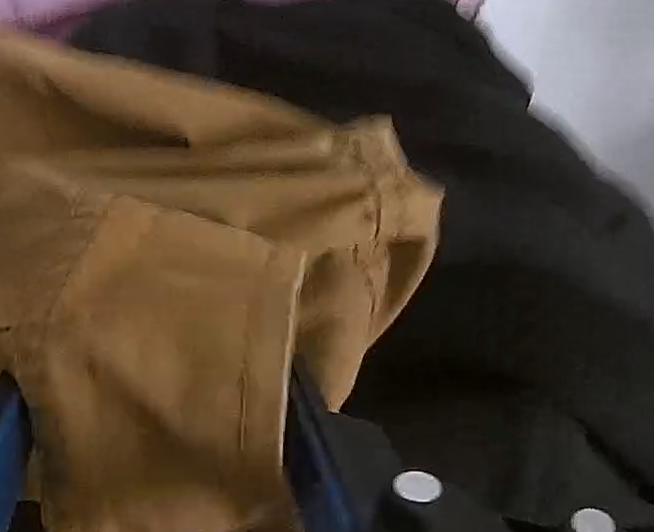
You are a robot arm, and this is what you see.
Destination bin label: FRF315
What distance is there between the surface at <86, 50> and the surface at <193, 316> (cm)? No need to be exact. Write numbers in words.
twenty centimetres
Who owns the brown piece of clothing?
I can't tell from the photo who owns it.
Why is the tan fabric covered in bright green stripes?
It's plain tan, without green stripes.
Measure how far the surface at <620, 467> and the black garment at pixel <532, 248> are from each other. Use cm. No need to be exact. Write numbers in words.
seven centimetres
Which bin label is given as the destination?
The destination bin label is FRF315.
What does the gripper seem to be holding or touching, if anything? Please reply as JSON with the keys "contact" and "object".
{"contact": true, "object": "tan garment"}
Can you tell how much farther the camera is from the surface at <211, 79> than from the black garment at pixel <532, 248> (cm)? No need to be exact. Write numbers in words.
eight centimetres
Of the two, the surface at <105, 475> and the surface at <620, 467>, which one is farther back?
the surface at <620, 467>
